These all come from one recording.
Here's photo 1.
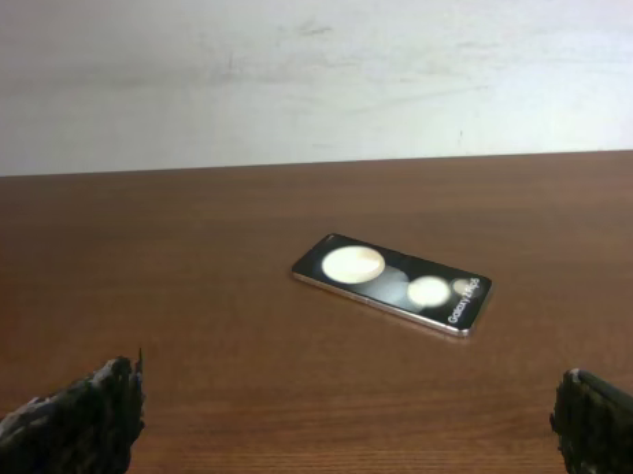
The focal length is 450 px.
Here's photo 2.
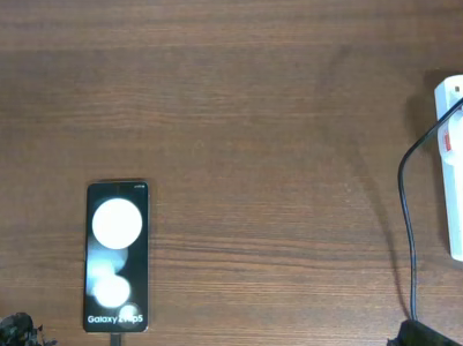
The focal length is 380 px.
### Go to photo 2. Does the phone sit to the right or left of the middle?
left

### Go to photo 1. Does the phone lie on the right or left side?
right

